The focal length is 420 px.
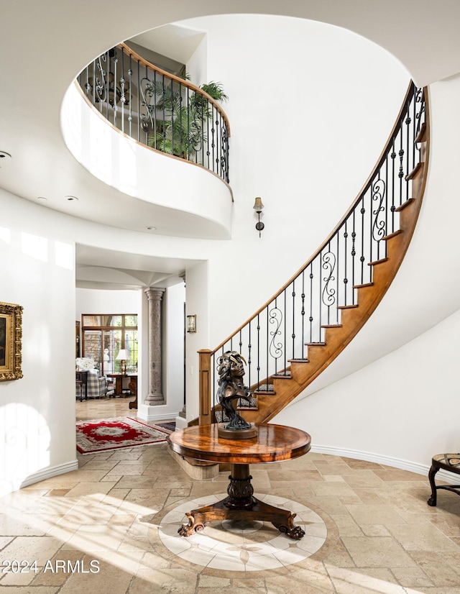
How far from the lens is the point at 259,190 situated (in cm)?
645

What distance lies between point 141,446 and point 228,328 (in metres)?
2.08

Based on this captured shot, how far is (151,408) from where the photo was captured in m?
8.18

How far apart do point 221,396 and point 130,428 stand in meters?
4.50

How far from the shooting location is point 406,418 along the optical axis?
4.80 metres

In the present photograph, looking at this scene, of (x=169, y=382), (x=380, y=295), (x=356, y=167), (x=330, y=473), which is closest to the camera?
(x=380, y=295)

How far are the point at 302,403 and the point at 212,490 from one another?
1.87 metres

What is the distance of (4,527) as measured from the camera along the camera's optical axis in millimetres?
3395

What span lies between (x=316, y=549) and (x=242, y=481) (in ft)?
2.36

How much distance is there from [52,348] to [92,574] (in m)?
2.63

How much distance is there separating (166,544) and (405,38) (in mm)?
3516

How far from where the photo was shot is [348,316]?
436cm

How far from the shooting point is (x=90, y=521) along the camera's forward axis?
3.52m

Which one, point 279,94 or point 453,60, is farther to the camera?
point 279,94

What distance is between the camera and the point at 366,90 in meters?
5.82

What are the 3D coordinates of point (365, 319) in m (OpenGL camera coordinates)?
(1.34, -0.22, -4.18)

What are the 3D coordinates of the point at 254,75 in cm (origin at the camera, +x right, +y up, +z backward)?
(37, 344, -656)

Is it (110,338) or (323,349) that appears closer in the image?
(323,349)

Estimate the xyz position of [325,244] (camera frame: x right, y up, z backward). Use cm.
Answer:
(99, 54, -436)

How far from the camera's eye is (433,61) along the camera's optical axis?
227 centimetres

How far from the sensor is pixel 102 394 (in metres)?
11.5

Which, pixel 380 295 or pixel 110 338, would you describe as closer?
pixel 380 295

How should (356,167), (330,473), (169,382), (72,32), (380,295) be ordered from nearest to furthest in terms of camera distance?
(72,32)
(380,295)
(330,473)
(356,167)
(169,382)
